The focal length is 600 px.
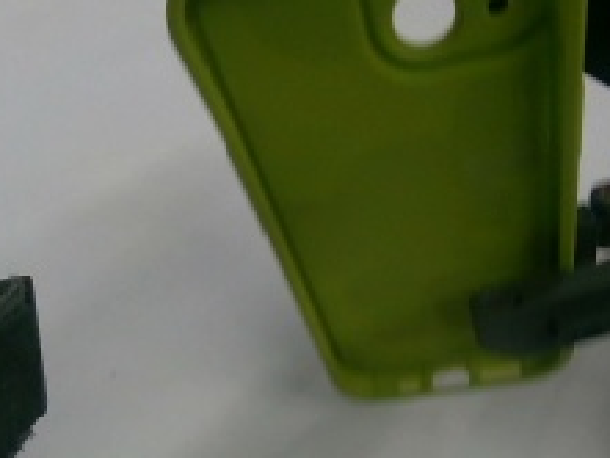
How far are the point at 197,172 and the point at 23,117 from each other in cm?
8.4

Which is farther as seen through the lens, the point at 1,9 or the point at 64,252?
the point at 1,9

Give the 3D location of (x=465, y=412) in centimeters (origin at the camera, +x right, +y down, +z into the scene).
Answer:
(6.3, 7.3, 23.5)

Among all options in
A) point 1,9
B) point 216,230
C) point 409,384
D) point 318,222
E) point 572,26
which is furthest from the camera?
point 1,9

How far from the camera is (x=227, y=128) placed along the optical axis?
0.14 m

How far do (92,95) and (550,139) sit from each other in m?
0.23

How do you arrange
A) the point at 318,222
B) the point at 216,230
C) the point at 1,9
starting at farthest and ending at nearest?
the point at 1,9 → the point at 216,230 → the point at 318,222

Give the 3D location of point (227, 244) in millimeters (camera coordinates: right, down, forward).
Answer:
(-34, 7, 258)

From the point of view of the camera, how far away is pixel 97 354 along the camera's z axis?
209 mm

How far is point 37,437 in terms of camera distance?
186mm

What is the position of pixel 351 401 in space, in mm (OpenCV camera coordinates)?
(18, 65, 225)

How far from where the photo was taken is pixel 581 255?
0.18 meters

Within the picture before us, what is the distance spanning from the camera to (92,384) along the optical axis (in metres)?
0.20

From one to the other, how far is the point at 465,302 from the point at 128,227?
0.474 ft

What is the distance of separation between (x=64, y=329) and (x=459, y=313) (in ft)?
0.45

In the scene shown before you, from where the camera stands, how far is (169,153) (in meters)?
0.28

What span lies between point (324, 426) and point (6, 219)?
0.15 metres

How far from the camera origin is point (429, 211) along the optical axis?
0.15 metres

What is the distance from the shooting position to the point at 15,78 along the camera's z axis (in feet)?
0.95

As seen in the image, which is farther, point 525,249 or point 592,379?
point 592,379

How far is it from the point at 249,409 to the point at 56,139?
15.3 cm

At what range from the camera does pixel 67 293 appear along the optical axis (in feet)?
0.73

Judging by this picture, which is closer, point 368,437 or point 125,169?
point 368,437
